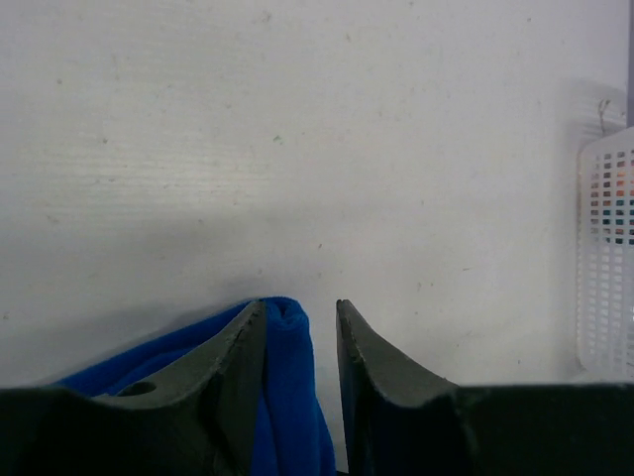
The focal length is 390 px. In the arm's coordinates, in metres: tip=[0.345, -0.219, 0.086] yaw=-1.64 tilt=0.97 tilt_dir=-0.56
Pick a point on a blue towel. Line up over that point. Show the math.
Blue towel: pixel (293, 443)
Where the gripper would land: (228, 282)
Offset right in the image ≈ 0.020 m
Offset up in the image ≈ -0.079 m
Image right, in the arm's axes = (cos(yaw), sin(yaw)) = (cos(-1.64), sin(-1.64)) = (-0.069, -0.998)
Image up, in the arm's axes = (-sin(yaw), cos(yaw)) = (0.998, -0.069)
Move = offset right × image right + offset up × image up = 0.020 × (-0.069, -0.998) + (-0.079) × (0.998, -0.069) = (-0.080, -0.015) m
Target = tip + move = (0.345, -0.219) + (-0.080, -0.015) = (0.265, -0.234) m
Length of the move = √((-0.080)² + (-0.015)²) = 0.081 m
Lined up before the move (within 0.02 m)? 0.081 ≥ 0.02, so no
